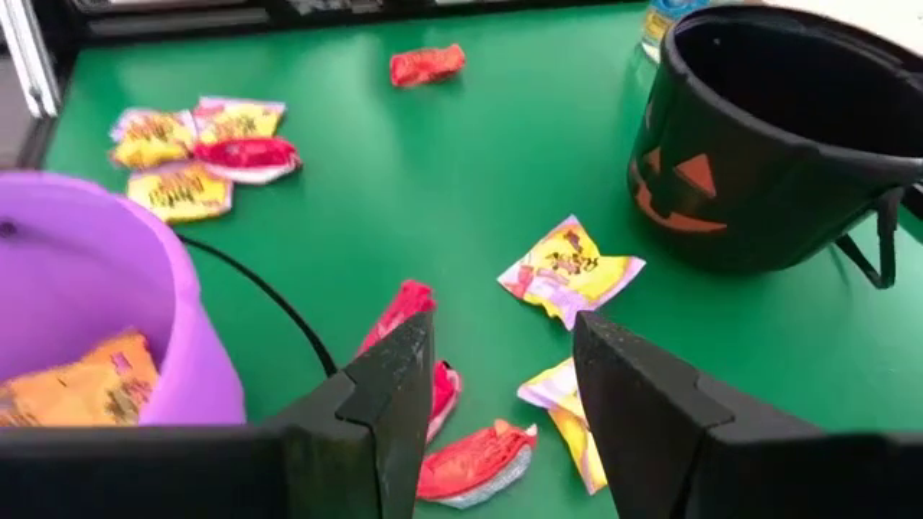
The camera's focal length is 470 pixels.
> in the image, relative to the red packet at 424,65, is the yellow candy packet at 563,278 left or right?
right
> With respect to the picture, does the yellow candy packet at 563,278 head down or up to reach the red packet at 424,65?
up
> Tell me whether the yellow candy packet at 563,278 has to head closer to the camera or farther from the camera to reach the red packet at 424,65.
farther
